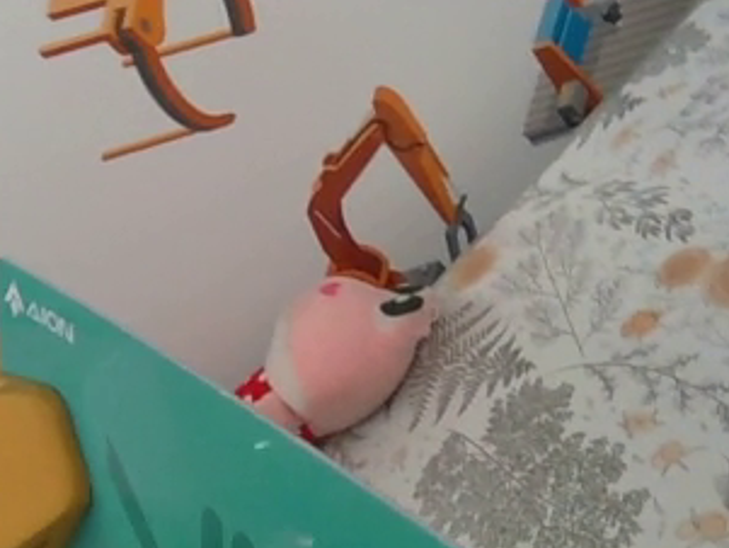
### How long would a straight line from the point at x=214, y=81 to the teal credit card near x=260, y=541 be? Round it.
Approximately 64 cm.

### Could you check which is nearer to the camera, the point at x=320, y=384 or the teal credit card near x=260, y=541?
The teal credit card near x=260, y=541.

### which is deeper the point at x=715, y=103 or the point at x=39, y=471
The point at x=715, y=103.

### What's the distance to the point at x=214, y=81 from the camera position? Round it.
Approximately 69 cm.

